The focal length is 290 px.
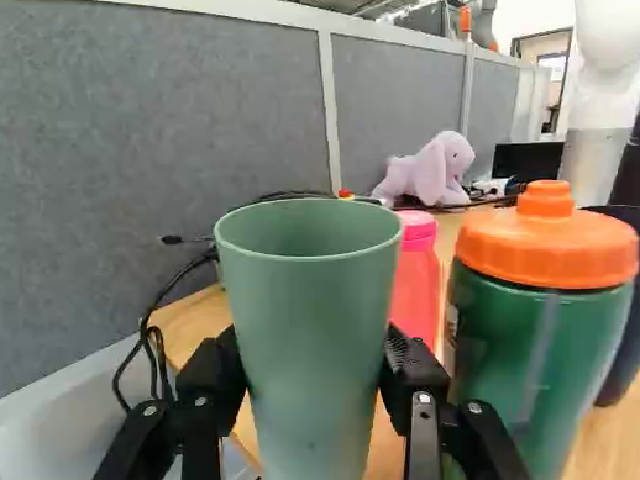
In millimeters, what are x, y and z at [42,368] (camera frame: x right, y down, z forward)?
(-419, 193, 412)

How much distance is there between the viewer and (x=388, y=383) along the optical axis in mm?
140

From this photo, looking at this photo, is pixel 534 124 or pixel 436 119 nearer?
pixel 436 119

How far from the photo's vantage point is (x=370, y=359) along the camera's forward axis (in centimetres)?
12.0

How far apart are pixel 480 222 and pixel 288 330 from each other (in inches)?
4.00

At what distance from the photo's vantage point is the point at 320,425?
0.403 ft

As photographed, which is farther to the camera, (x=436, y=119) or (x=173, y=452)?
(x=436, y=119)

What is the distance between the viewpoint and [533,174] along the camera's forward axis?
1.239m

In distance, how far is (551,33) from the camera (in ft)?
16.425

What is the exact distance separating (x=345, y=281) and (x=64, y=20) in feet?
1.774

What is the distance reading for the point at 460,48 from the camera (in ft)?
3.816

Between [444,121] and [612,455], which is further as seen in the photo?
[444,121]

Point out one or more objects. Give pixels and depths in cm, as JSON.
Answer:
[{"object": "pink bottle", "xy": [415, 277], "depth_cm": 27.1}, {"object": "plush rabbit", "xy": [428, 170], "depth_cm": 78.5}, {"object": "green cup", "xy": [309, 321], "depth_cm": 10.2}, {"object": "grey partition", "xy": [106, 148], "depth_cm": 44.4}, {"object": "orange lid", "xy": [547, 249], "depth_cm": 11.2}]

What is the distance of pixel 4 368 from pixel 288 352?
1.739ft

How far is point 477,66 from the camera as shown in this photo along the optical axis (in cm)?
131.0

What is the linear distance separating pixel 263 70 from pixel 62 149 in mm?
378

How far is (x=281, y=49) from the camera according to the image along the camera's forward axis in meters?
0.634

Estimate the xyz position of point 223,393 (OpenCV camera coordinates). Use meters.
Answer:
(-0.042, 0.065, 0.119)
